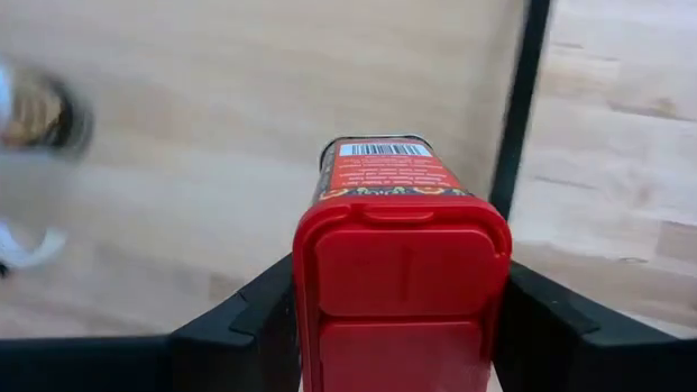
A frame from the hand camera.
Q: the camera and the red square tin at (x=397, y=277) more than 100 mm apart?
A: nope
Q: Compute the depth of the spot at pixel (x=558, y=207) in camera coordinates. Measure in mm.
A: approximately 326 mm
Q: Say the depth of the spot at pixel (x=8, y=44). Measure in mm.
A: approximately 261 mm
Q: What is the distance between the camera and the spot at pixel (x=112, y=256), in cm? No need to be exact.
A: approximately 42 cm
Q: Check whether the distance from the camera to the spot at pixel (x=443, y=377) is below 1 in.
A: nope
